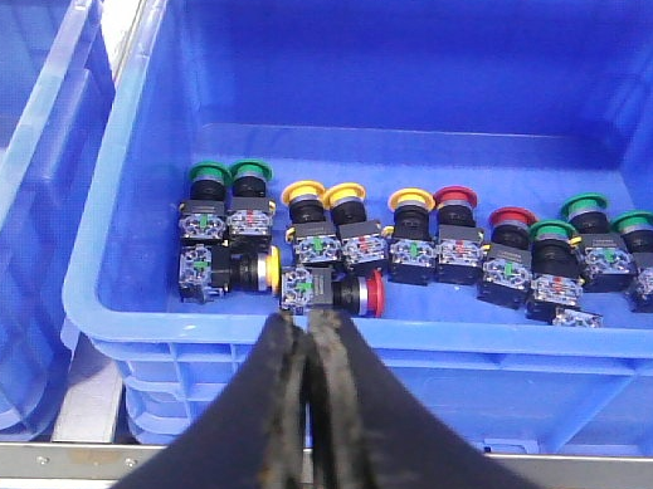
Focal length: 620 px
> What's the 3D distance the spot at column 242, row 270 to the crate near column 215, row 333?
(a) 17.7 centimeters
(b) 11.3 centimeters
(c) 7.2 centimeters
a
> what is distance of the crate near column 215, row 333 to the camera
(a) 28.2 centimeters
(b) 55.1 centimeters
a
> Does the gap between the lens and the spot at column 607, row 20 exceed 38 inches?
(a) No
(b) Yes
a
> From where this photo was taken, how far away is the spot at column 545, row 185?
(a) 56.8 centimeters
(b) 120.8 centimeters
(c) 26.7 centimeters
a
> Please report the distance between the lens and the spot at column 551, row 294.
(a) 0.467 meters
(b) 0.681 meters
a
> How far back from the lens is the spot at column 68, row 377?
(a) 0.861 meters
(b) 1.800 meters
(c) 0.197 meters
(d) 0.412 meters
d
